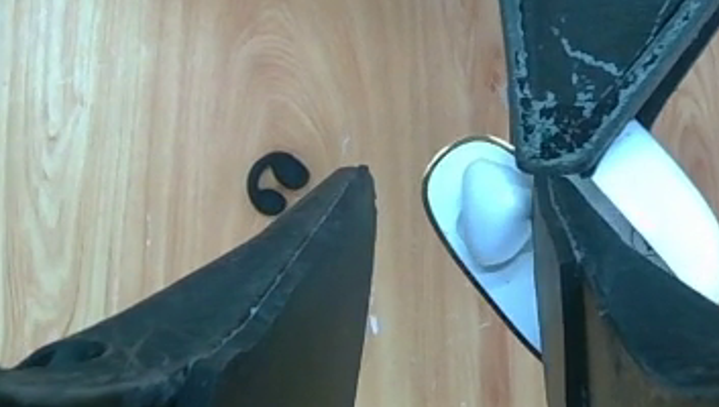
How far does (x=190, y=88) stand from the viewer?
1.250 ft

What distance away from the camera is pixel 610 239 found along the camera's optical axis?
0.350ft

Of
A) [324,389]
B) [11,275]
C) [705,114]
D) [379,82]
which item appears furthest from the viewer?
[705,114]

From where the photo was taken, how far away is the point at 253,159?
0.384 metres

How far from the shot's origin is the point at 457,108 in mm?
401

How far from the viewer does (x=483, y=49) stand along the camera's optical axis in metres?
0.404

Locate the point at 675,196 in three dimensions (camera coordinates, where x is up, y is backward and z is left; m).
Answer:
(0.001, -0.138, -0.052)

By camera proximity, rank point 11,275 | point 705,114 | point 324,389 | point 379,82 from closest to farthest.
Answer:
point 324,389
point 11,275
point 379,82
point 705,114

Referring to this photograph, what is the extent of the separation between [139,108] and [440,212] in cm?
24.4

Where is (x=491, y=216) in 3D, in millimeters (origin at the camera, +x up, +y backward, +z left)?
(-2, -154, -24)

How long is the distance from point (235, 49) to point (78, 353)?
0.315m

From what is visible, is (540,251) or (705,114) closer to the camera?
(540,251)

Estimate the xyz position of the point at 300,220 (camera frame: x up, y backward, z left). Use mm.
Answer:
(-2, -121, 7)

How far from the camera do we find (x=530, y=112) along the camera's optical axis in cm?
13.8

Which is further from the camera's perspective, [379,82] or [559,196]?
[379,82]

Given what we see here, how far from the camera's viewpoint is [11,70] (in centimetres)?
36.9

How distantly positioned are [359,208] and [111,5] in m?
0.275

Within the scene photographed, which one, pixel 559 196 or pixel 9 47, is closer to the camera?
pixel 559 196

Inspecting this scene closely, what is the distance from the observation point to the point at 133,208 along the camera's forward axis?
0.375 metres

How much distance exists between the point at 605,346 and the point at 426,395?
0.327 meters

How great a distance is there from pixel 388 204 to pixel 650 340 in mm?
319

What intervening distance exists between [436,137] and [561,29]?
26.6 cm

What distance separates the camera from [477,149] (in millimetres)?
157
